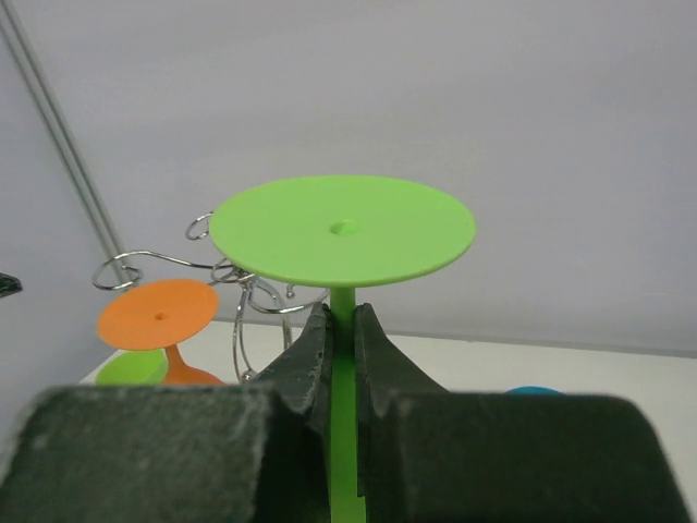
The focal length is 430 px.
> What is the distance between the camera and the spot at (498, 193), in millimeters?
616 mm
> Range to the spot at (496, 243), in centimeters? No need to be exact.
65 cm
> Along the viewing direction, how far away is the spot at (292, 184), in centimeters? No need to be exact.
14 cm
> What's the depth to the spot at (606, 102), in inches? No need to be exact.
20 in
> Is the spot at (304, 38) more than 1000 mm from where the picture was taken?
nope
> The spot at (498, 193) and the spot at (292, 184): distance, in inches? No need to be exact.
21 in
